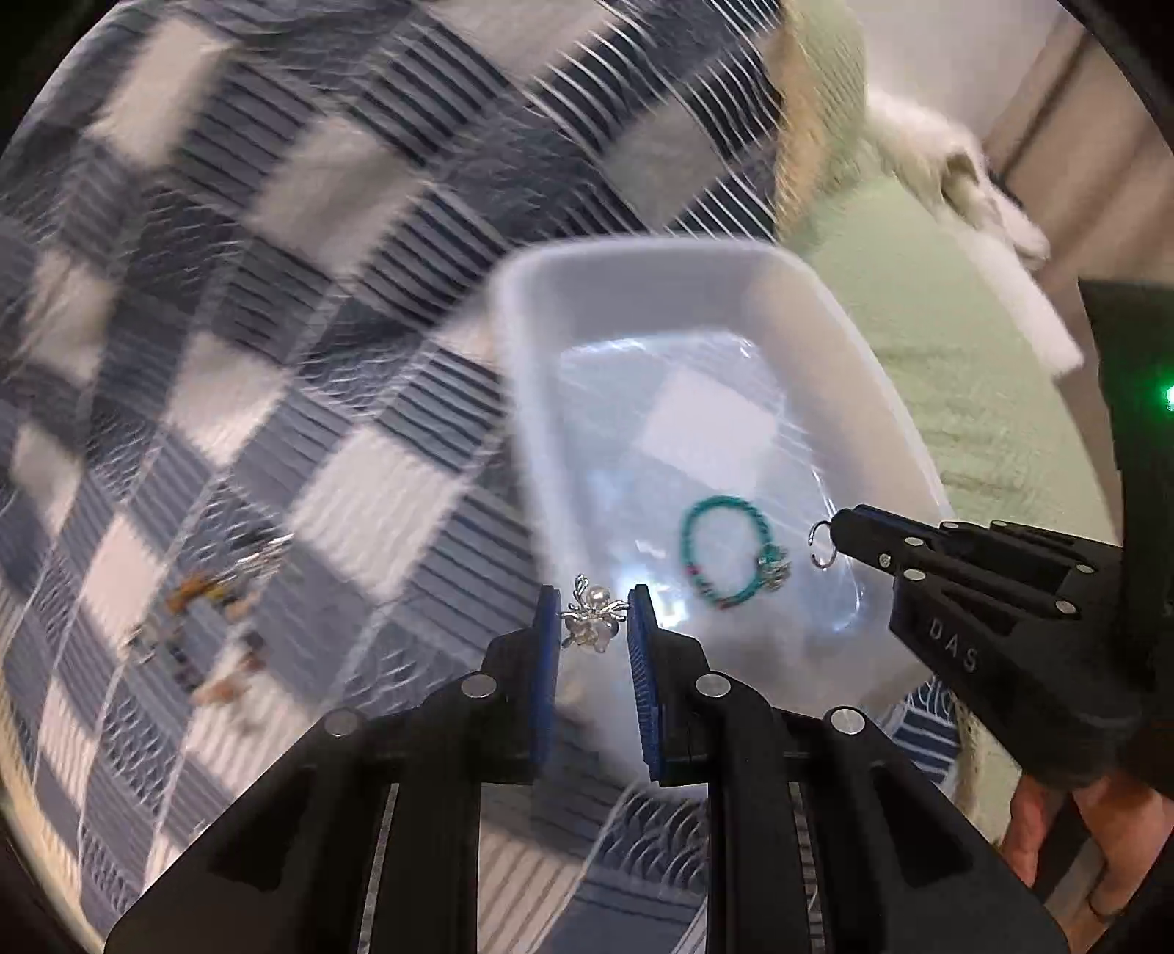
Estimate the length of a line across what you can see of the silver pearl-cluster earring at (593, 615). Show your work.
Actual span ≈ 1.8 cm
Edges: (581, 646), (605, 588)
Span in the image = √((605 − 581)² + (646 − 588)²) = 63 px
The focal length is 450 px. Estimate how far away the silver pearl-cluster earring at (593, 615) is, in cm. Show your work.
Depth = focal length × actual span / span in the image = 450 × 1.8 / 63 = 12.9 cm
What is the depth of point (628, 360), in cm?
29.9
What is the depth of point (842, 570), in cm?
24.7
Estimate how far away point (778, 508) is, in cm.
26.1
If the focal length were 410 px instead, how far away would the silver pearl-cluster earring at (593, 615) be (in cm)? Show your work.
Depth = focal length × actual span / span in the image = 410 × 1.8 / 63 = 11.7 cm
